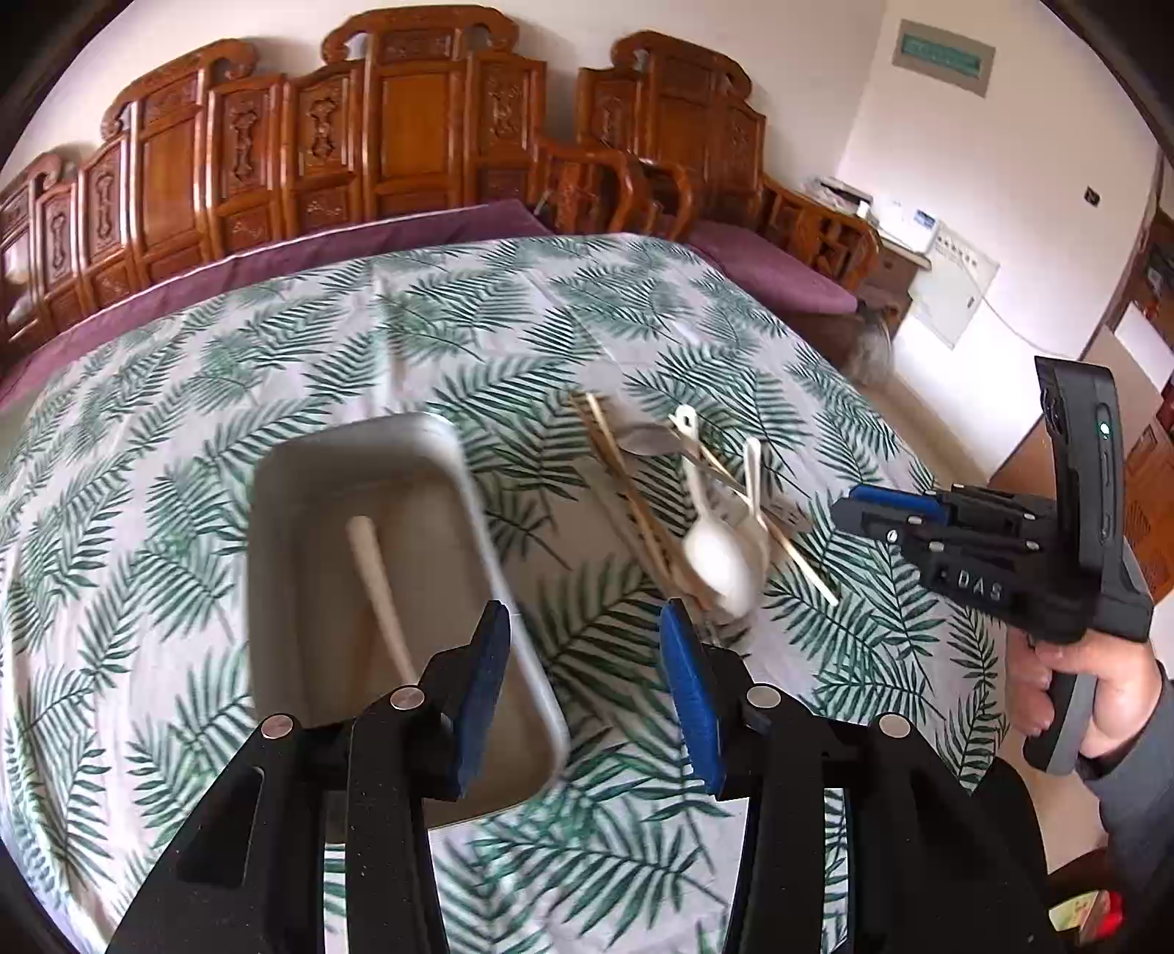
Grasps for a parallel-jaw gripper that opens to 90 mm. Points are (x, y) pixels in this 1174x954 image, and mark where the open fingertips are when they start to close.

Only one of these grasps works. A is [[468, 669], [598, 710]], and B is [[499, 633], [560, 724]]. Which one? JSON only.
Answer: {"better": "A", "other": "finger_hits_object"}

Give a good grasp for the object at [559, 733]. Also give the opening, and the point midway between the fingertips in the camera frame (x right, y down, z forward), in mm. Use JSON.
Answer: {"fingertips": [[513, 713], [567, 696]], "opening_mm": 26, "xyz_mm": [-20, 91, 184]}

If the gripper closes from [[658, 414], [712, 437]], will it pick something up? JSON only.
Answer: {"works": true}

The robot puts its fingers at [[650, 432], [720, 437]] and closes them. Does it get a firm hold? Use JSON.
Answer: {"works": true}

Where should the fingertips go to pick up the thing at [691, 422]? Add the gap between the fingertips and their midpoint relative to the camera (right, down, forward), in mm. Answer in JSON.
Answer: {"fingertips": [[666, 432], [705, 433]], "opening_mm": 35, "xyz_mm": [78, -52, 345]}

